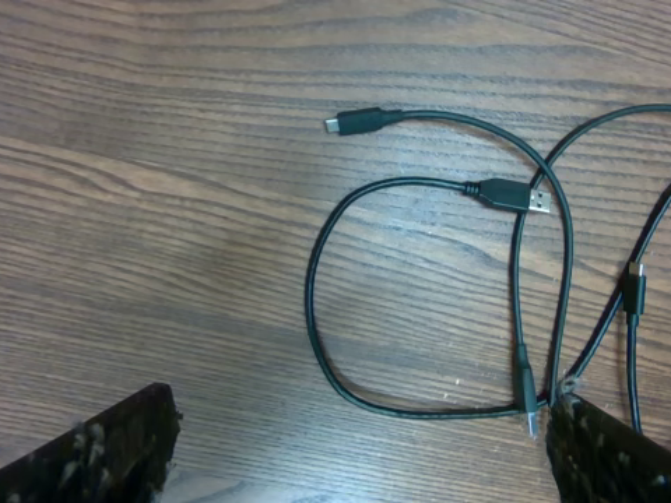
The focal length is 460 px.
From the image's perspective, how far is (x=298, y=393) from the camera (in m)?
0.256

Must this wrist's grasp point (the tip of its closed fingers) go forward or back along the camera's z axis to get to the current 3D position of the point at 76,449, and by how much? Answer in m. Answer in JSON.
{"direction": "back", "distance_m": 0.026}

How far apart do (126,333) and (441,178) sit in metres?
0.191

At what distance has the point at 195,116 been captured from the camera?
24.6 cm

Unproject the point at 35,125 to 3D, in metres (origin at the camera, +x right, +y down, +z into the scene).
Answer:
(-0.155, -0.065, 0.245)

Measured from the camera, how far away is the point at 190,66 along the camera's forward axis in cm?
24.5

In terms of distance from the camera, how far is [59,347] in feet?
0.826

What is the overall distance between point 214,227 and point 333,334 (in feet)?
0.287

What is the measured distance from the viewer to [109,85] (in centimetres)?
24.5

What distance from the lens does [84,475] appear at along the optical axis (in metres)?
0.069

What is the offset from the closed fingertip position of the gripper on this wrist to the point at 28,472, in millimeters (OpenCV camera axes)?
(-46, -5, -33)

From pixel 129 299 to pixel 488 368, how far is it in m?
0.204

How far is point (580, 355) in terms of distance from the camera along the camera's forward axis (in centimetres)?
25.8

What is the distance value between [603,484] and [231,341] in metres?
0.208

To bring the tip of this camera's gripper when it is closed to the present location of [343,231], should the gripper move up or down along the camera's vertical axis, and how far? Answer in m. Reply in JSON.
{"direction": "up", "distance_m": 0.045}

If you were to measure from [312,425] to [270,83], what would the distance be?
19.0 cm

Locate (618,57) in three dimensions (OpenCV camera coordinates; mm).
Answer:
(164, -112, 249)

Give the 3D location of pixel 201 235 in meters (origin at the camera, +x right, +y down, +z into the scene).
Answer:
(-0.071, -0.009, 0.250)

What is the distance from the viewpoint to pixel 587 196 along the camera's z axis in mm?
253

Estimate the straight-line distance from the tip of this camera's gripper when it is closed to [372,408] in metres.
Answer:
0.171

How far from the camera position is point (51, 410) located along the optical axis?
0.254 metres

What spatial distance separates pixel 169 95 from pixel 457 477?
26.8 cm
